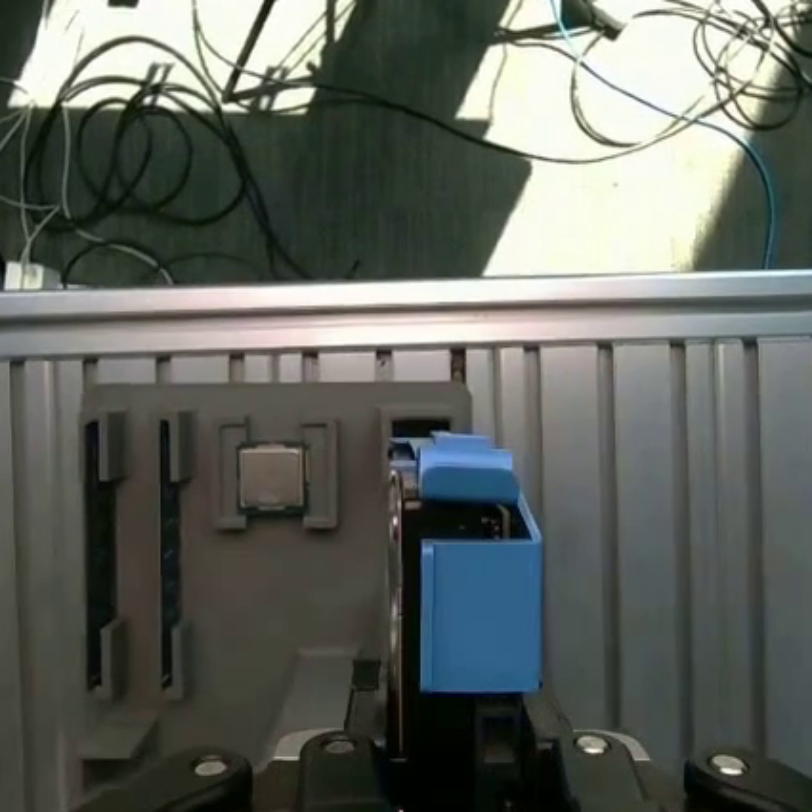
Input: Which has more distance from the camera: the disk or the ribbed metal worktop?
Output: Of the pair the ribbed metal worktop and the disk, the one farther out is the ribbed metal worktop.
Input: Report the point-to-point distance between the disk @ column 480, row 602 and the grey fixture plate @ column 295, row 593. Measure in centimetres. Roughly is fine.
Output: A string stretched from the disk to the grey fixture plate would measure 31 cm.
Input: To grasp the processor chip, what opening width is needed? Measure in centimetres. Roughly is fine.
Output: The real-world width of the processor chip is close to 3 cm.
Input: dist the ribbed metal worktop @ column 749, row 566 to the processor chip @ column 274, row 480? Measure in centimetres. Roughly is fine.
Output: The ribbed metal worktop and the processor chip sit about 26 cm from each other.
